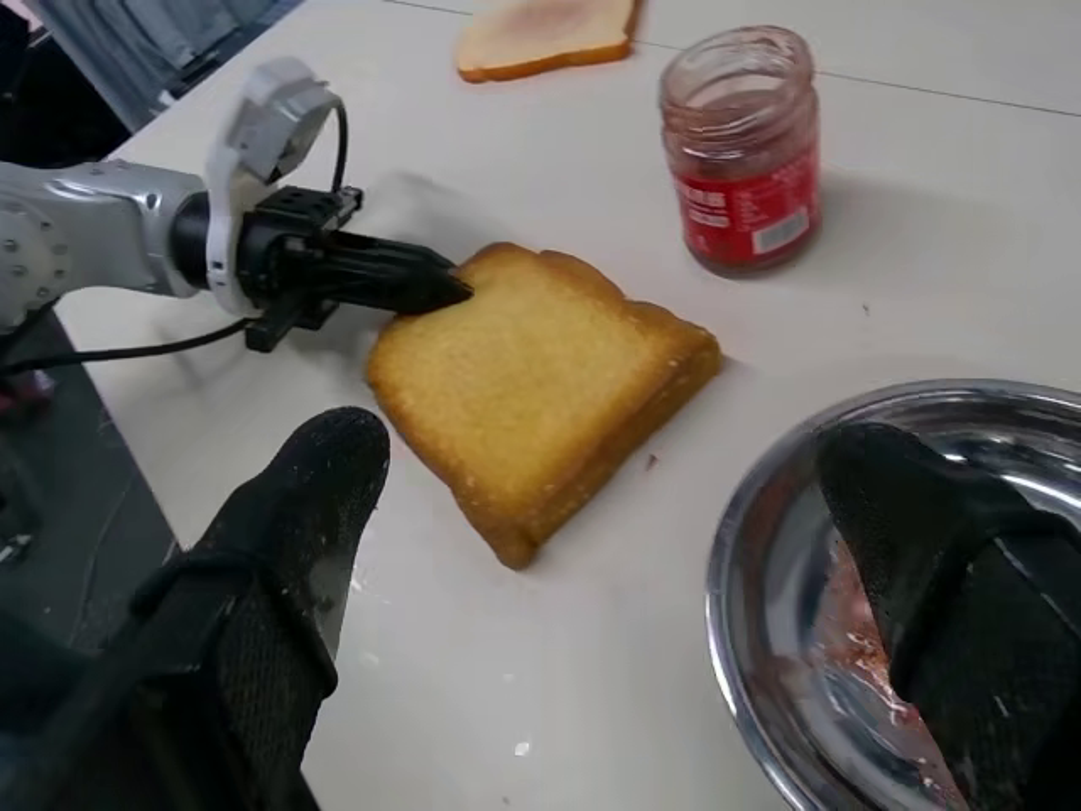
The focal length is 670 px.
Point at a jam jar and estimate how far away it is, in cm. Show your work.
Location: (767, 181)
Edges: (669, 161), (818, 141)
Apparent size = √((818 - 669)² + (161 - 141)²) = 150 px
Real size ≈ 5.5 cm
Depth = focal length · real size / apparent size = 670 · 5.5 / 150 = 24.6 cm
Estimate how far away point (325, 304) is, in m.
0.328
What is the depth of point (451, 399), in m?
0.277
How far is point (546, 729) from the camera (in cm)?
21.2
